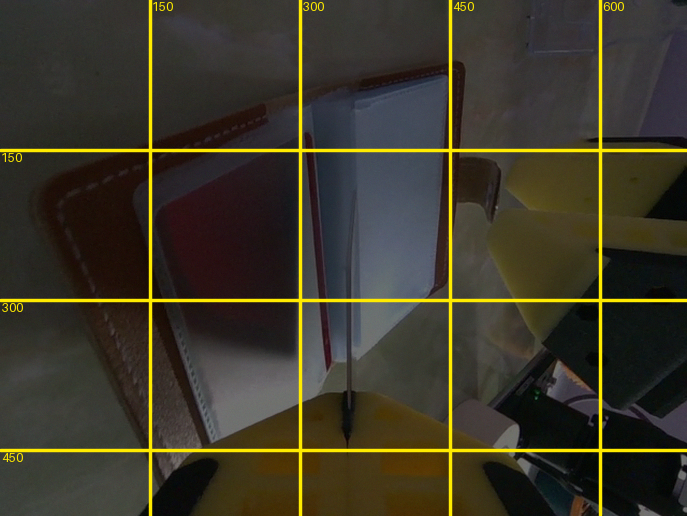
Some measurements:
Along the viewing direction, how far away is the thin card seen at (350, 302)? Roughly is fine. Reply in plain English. Its depth is about 0.14 meters.
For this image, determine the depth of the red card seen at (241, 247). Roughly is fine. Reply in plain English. 0.10 meters or so.
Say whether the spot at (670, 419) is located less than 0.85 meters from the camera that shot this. Yes.
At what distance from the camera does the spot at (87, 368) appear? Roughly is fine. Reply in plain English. The spot at (87, 368) sits about 0.10 meters away.
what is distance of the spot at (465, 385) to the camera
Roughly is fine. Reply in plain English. It's about 0.31 meters away.
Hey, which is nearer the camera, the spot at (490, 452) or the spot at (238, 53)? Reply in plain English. The spot at (490, 452), I think.
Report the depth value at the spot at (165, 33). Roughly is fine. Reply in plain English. Close to 0.09 meters.
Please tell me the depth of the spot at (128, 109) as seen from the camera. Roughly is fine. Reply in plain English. Roughly 0.09 meters.
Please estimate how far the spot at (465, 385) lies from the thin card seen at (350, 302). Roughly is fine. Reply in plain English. Straight line: 0.21 meters.
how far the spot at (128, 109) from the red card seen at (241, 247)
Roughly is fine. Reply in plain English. About 0.04 meters, straight-line.
